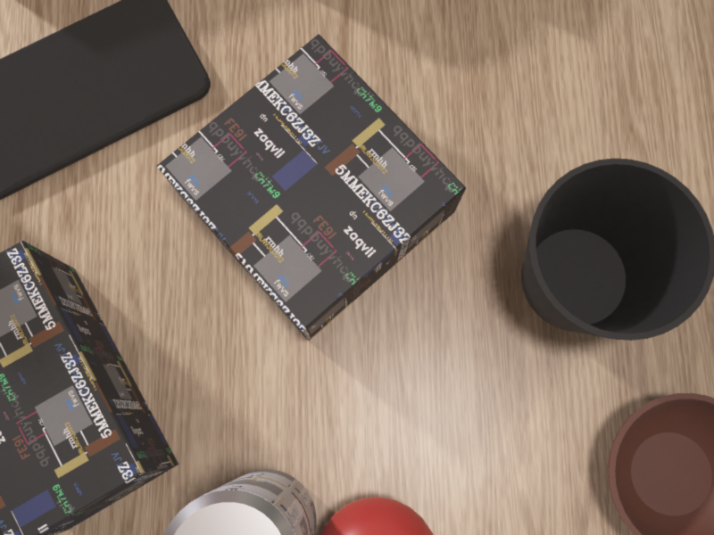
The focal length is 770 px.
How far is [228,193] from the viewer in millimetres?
396

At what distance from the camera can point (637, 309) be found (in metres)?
0.40

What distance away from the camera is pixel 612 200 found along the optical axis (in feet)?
1.32

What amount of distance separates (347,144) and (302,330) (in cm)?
9.9

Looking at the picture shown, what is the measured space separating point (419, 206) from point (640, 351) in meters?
0.15

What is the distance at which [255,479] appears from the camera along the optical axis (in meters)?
0.34

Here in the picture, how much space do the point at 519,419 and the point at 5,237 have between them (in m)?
0.31

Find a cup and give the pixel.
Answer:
[618, 251]

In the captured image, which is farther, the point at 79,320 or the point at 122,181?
the point at 122,181

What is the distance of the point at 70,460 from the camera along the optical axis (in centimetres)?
34.8

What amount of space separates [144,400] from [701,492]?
303 mm

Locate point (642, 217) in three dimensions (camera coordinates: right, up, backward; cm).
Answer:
(14.8, 2.6, -40.1)

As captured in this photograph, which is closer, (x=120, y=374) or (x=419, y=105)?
(x=120, y=374)

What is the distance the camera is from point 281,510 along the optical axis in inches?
11.51

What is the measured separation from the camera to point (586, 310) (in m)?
0.43

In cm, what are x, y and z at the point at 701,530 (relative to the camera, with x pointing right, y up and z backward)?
(17.9, -13.7, -40.2)

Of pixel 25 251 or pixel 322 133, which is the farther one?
pixel 322 133

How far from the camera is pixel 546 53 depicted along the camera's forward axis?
0.47 meters
